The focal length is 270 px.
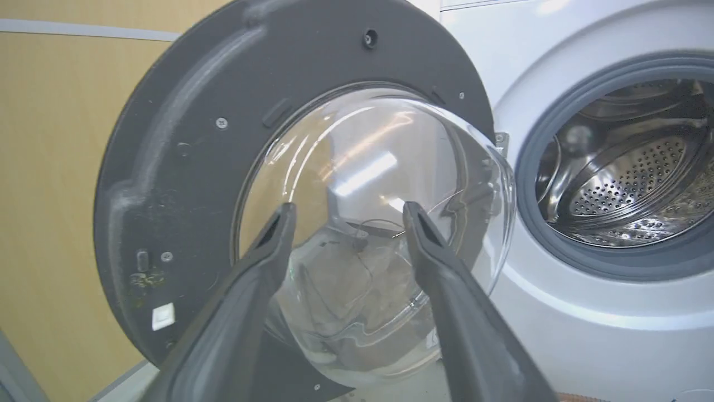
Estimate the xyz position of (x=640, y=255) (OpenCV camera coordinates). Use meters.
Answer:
(0.472, 0.100, 0.421)

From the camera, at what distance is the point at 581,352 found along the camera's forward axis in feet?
1.555

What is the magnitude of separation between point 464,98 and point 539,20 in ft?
0.575

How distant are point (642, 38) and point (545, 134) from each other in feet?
0.526

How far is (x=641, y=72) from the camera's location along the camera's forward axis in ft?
1.085

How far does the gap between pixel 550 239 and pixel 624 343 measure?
0.220m

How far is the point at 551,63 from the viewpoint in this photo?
0.373 meters

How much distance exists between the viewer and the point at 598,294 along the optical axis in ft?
1.462

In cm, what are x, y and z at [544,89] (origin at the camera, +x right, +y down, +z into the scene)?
(28.1, -15.4, 38.8)

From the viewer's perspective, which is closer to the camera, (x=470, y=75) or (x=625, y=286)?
(x=470, y=75)

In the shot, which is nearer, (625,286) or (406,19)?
(406,19)

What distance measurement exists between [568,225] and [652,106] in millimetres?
345

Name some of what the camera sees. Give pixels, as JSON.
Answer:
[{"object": "door", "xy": [184, 139]}]

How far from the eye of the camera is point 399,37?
248 millimetres

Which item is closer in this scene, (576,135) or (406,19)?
(406,19)

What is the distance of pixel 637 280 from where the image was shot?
0.412m

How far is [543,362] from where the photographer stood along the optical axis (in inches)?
20.20

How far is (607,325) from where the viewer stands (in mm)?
437
